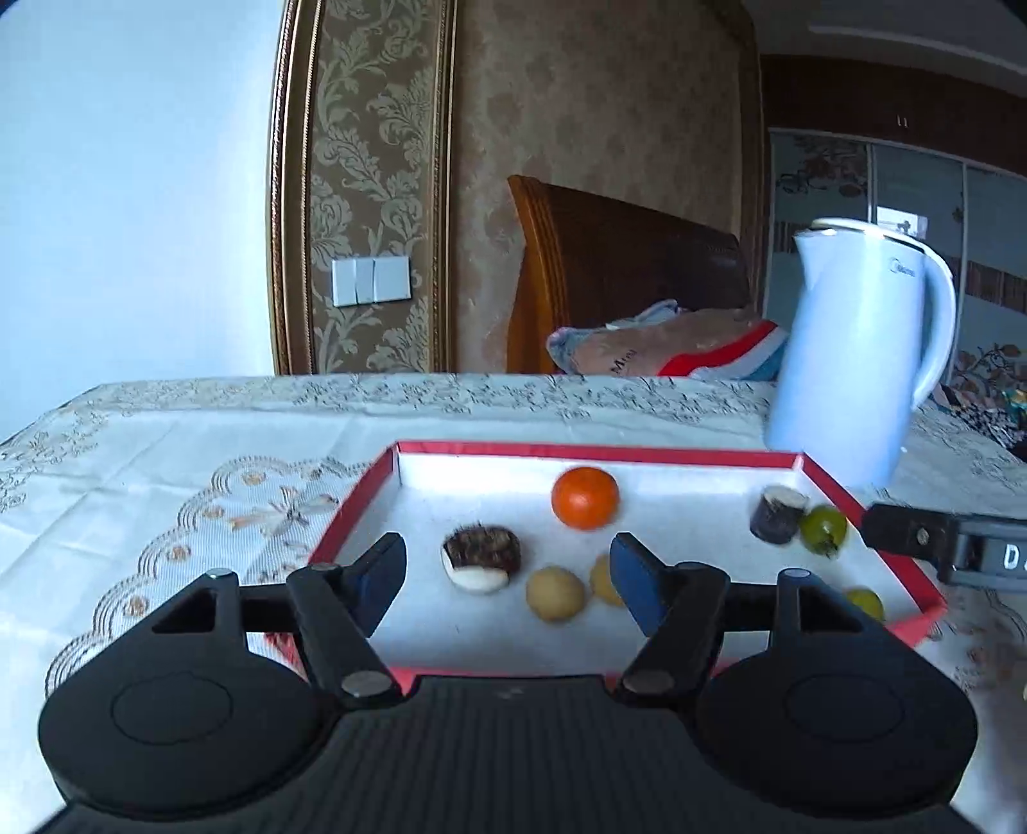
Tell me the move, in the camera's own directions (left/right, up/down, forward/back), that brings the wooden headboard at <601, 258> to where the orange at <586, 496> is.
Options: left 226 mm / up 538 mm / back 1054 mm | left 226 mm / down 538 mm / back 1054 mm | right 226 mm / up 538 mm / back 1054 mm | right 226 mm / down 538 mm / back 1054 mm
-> left 226 mm / down 538 mm / back 1054 mm
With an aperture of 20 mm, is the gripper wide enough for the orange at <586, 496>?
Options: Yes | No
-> No
